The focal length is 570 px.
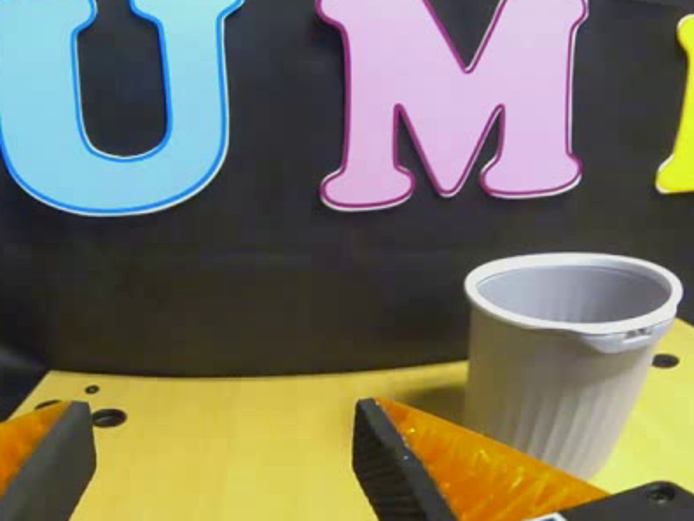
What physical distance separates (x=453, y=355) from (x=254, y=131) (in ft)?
1.458

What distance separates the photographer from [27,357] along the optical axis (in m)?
0.684

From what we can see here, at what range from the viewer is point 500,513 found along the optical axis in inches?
4.14

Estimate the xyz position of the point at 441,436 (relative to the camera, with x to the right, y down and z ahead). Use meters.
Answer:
(0.027, 0.053, 0.142)

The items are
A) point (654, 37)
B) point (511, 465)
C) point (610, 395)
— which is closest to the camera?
point (511, 465)

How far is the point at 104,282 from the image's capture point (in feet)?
2.145

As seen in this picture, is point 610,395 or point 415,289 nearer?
point 610,395

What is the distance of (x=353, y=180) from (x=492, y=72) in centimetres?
22.0

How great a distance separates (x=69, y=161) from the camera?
57.4 cm

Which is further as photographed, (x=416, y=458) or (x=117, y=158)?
(x=117, y=158)

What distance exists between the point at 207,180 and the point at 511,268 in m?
0.365

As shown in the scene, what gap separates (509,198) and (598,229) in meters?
0.158

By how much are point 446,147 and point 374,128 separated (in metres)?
0.091

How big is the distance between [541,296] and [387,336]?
8.50 inches

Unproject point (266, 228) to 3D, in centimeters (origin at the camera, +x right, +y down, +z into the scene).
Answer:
(-9.5, -4.3, 65.8)

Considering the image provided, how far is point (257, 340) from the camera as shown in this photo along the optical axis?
2.378 ft

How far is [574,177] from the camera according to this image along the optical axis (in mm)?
680

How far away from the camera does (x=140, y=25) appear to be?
526 millimetres

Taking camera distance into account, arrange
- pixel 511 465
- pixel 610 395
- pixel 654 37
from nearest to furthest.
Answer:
pixel 511 465, pixel 610 395, pixel 654 37

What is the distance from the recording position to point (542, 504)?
0.107 metres

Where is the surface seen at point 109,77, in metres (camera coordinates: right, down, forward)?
(-0.260, -0.225, 0.544)

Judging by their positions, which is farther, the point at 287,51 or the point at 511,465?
the point at 287,51

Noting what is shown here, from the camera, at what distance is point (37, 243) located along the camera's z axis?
616 millimetres
